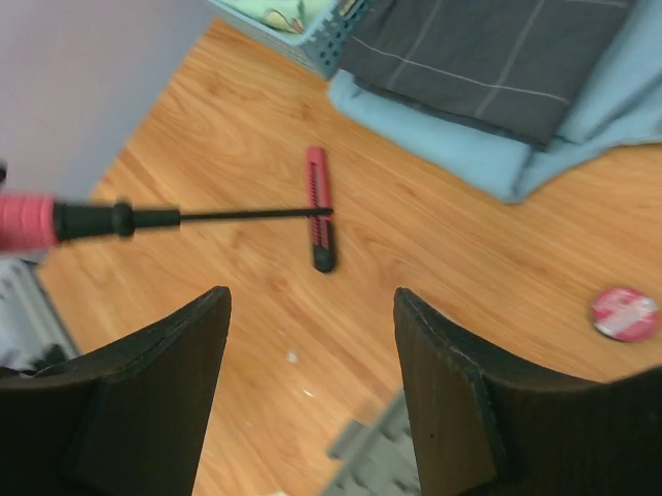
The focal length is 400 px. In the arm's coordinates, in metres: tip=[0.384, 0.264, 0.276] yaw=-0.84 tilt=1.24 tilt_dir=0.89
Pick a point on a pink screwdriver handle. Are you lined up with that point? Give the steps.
Pink screwdriver handle: at (26, 214)
Where the gripper would land, going straight down: (438, 351)
Gap right in the picture: about -0.077 m
Gap up in the picture: about 0.023 m
Picture right, in the arm's axes = (cos(yaw), sin(yaw)) = (cos(-0.84), sin(-0.84)) = (0.667, -0.745)
Picture up, in the arm's axes = (-sin(yaw), cos(yaw)) = (0.745, 0.667)
Move = gap right * picture right + gap up * picture up = -0.077 * (0.667, -0.745) + 0.023 * (0.745, 0.667) = (-0.034, 0.073) m
Goal = tip + move = (0.384, 0.264) + (-0.034, 0.073) = (0.350, 0.337) m
Length of the move = sqrt((-0.034)^2 + 0.073^2) = 0.081 m
Lined up (within 0.02 m)? 0.081 >= 0.02, so no
